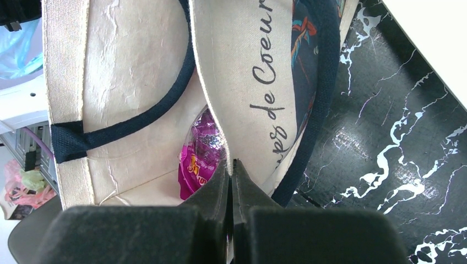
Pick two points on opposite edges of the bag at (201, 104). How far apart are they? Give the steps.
Physical size: about 22.9 cm
Endpoints: (49, 104), (329, 104)
Size in pixels = 329 - 49 = 280 px
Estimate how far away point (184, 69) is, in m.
0.274
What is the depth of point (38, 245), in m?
1.117
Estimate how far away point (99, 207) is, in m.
0.034
